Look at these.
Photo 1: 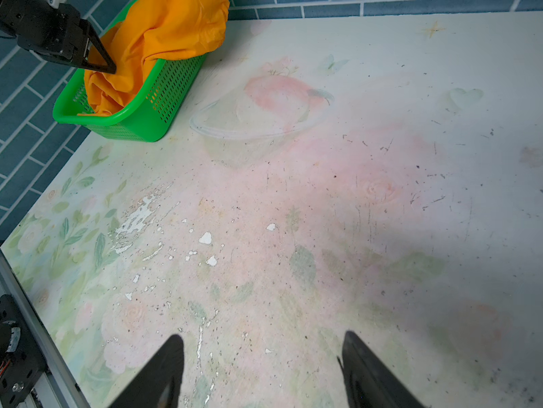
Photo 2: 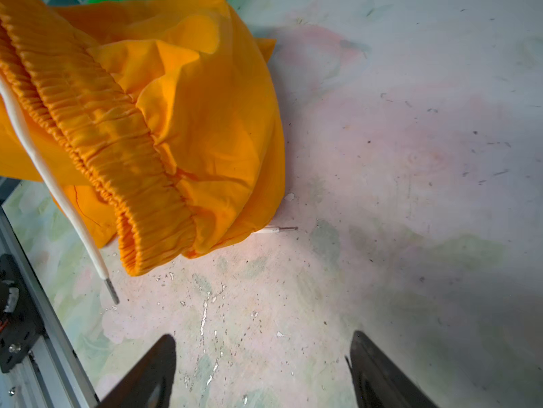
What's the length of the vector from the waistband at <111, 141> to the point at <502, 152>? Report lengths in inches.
The vector from the waistband at <111, 141> to the point at <502, 152> has a length of 12.5 in.

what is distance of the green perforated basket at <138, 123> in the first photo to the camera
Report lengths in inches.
Along the camera's viewing axis, the green perforated basket at <138, 123> in the first photo is 15.7 in out.

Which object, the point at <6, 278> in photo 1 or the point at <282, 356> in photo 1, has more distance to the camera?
Measured from the camera, the farther of the point at <6, 278> in photo 1 and the point at <282, 356> in photo 1 is the point at <6, 278> in photo 1.

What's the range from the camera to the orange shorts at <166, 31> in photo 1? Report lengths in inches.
Along the camera's viewing axis, the orange shorts at <166, 31> in photo 1 is 14.6 in out.

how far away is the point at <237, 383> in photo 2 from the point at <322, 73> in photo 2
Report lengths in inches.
As the crow flies, the point at <322, 73> in photo 2 to the point at <237, 383> in photo 2 is 14.3 in.

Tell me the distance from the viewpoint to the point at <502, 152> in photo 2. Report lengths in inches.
The distance between the lens and the point at <502, 152> in photo 2 is 9.0 in.

